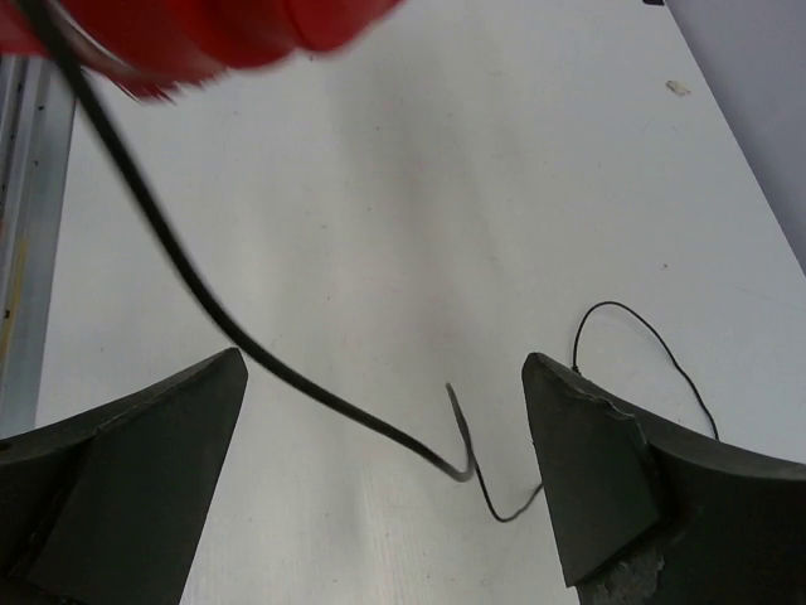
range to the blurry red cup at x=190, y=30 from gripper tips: 9.8 cm
